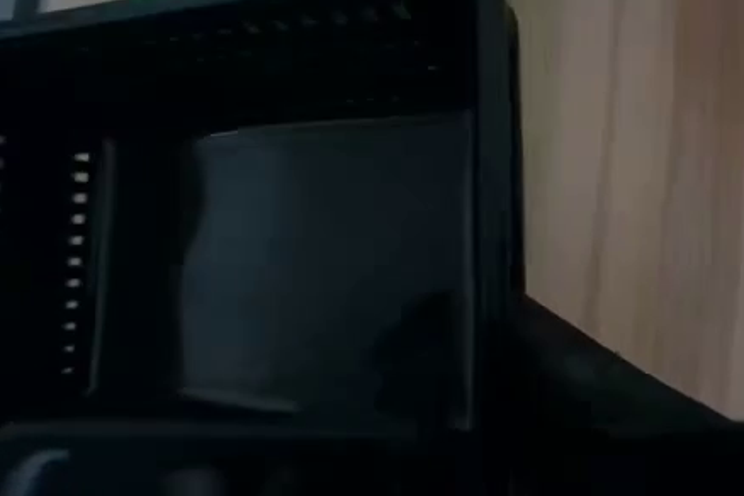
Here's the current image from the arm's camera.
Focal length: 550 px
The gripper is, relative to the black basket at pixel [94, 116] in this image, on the right.
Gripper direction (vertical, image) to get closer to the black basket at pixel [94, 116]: up.
